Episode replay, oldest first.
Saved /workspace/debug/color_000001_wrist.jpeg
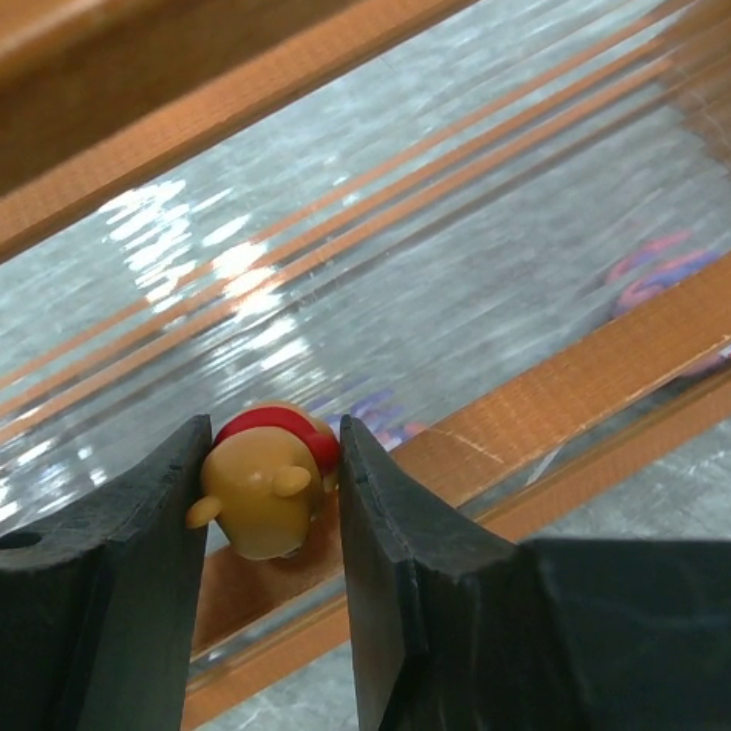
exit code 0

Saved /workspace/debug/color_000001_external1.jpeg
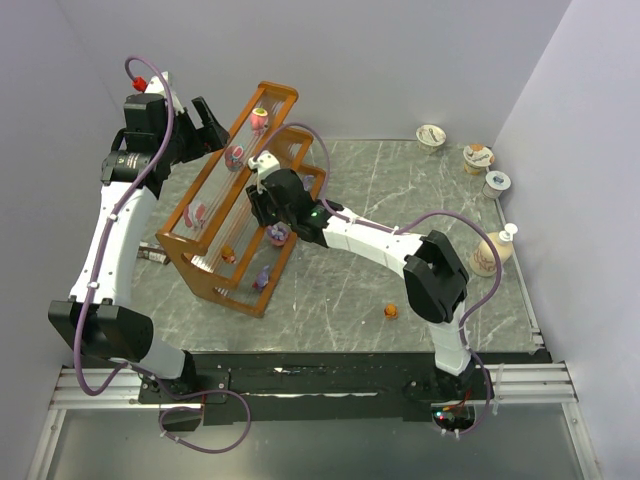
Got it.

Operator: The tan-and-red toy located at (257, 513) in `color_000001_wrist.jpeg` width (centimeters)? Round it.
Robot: 3 centimetres
